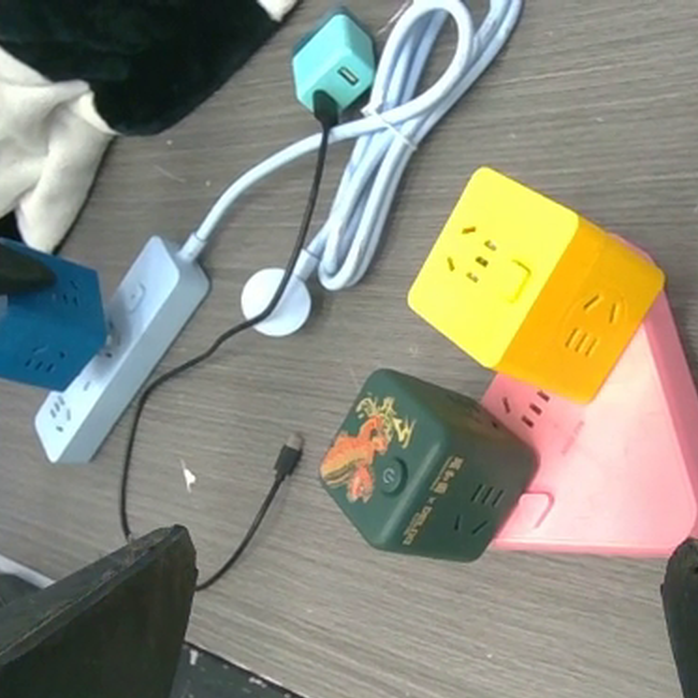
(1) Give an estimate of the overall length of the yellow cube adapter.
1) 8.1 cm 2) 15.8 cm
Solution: 1
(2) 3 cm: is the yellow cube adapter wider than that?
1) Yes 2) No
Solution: 1
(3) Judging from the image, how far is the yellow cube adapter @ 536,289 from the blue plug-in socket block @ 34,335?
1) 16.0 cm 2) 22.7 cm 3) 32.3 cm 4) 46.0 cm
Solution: 3
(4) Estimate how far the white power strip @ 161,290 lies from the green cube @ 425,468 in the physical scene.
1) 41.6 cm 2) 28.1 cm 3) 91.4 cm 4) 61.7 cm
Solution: 2
